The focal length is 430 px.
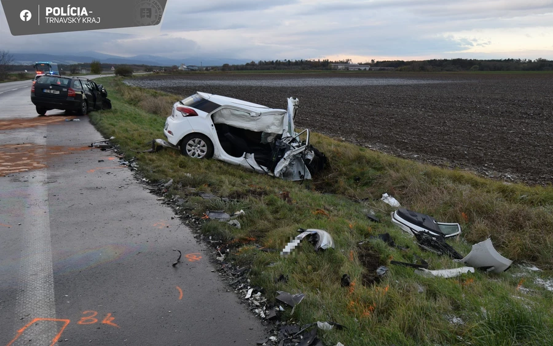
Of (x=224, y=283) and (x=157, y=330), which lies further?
(x=224, y=283)

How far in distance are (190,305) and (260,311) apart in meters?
0.66

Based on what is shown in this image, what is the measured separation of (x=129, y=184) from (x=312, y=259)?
15.0 feet

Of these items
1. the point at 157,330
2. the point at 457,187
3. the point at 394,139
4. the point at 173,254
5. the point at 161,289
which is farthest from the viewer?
the point at 394,139

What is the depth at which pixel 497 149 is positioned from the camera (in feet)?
48.3

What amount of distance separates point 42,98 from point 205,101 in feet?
32.3

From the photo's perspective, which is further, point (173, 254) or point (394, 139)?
point (394, 139)

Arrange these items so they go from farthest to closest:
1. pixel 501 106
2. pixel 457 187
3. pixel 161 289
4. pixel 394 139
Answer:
pixel 501 106, pixel 394 139, pixel 457 187, pixel 161 289

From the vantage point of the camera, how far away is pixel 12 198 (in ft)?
22.6

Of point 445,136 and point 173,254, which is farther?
point 445,136

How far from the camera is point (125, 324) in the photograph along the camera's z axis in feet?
12.1

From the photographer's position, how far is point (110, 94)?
1125 inches

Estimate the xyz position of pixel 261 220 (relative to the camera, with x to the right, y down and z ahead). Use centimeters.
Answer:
(-22, 70, 630)

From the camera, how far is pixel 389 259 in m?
5.00

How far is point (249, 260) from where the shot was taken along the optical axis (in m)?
4.92

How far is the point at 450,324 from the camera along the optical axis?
355 centimetres

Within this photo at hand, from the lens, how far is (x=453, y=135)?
57.6ft

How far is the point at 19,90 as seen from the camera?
3269cm

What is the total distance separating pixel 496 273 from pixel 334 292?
2.55 m

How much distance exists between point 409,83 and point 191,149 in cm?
6259

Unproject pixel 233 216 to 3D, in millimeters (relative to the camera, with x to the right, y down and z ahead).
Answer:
(-651, 656, 6445)

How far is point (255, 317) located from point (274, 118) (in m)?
6.77

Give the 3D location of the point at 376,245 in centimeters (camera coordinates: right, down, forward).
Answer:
(126, 91, 540)
